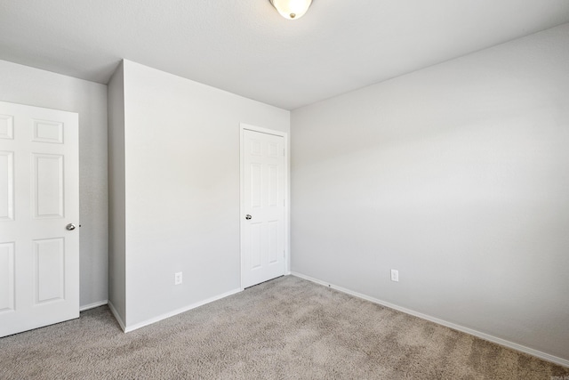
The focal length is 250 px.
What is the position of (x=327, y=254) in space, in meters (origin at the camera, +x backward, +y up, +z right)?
(-3.29, -0.86, 0.57)

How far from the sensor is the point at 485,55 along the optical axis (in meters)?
2.12

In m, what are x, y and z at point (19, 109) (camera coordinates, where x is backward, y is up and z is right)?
(-2.20, 0.70, -2.34)

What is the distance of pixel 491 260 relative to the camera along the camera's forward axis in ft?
6.93

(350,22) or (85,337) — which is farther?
(85,337)

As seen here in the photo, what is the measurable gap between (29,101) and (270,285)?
10.5ft

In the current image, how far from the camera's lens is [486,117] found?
211 centimetres

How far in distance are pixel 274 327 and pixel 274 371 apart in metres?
0.55

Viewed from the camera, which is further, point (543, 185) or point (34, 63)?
point (34, 63)

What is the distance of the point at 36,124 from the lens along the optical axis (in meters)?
2.29

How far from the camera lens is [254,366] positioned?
181 centimetres

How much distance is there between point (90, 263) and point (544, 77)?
14.6 feet

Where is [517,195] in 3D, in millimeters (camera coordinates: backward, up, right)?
(-1985, -42, 1853)

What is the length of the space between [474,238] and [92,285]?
151 inches

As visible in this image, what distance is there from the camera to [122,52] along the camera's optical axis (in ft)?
7.03

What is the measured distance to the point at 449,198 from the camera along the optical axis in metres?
2.31

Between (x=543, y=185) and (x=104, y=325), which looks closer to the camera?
(x=543, y=185)

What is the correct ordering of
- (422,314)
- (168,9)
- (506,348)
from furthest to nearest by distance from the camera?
(422,314), (506,348), (168,9)

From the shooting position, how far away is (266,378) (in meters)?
1.69

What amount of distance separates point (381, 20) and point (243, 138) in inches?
76.4

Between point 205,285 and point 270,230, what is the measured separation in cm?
111

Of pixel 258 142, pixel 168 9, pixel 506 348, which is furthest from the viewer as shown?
pixel 258 142

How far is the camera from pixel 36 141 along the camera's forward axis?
7.50 feet
